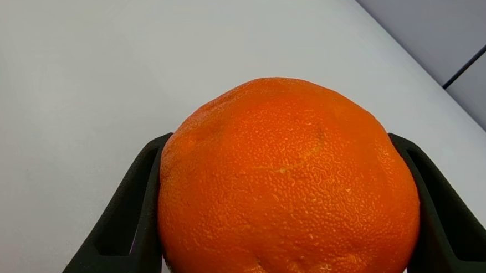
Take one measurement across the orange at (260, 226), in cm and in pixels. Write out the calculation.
Physical size ≈ 6.4 cm
Opposite edges: (171, 271), (400, 156)
Size in the image = √((400 - 171)² + (271 - 156)²) = 256 px
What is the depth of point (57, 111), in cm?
18.9
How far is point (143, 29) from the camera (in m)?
0.241
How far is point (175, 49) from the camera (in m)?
0.238
